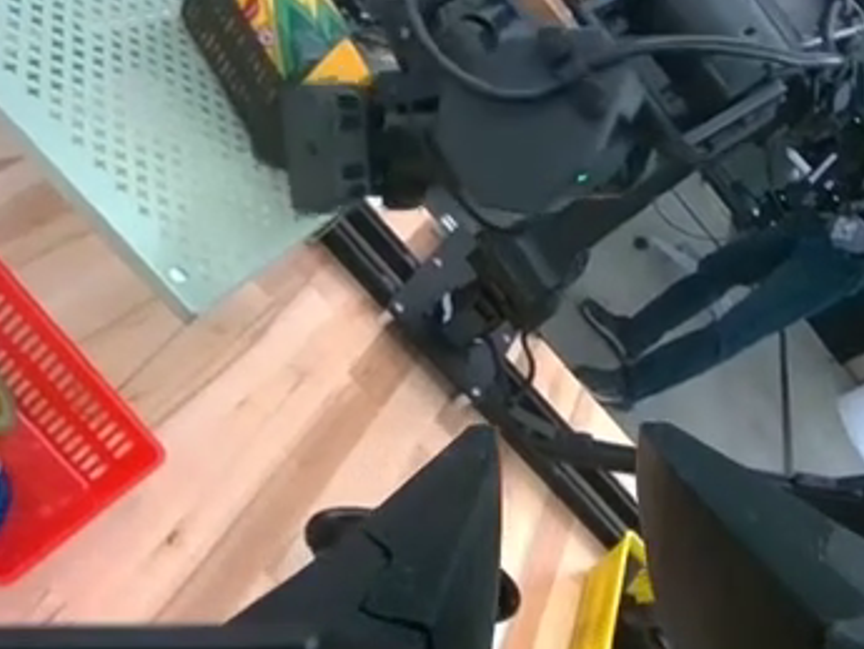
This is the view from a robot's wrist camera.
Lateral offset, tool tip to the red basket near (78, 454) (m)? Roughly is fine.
left: 0.25 m
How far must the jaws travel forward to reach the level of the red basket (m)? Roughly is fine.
about 0.31 m
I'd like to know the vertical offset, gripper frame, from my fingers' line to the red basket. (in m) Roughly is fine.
down: 0.18 m
